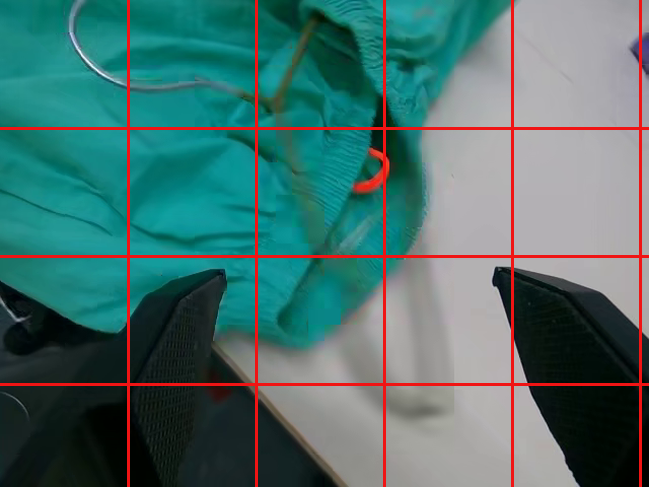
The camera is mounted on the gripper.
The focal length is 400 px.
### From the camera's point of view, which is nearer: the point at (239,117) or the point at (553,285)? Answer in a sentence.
It's the point at (553,285).

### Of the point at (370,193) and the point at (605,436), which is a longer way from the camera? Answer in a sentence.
The point at (370,193) is farther.

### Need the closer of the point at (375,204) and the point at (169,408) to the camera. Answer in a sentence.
The nearer one is the point at (169,408).

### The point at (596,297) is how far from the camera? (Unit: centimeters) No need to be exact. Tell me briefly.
Approximately 8 centimetres.

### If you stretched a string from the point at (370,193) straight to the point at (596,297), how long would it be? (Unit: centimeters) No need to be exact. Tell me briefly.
Around 13 centimetres.

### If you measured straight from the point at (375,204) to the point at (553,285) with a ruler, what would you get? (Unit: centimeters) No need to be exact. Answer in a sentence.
The distance is about 13 centimetres.

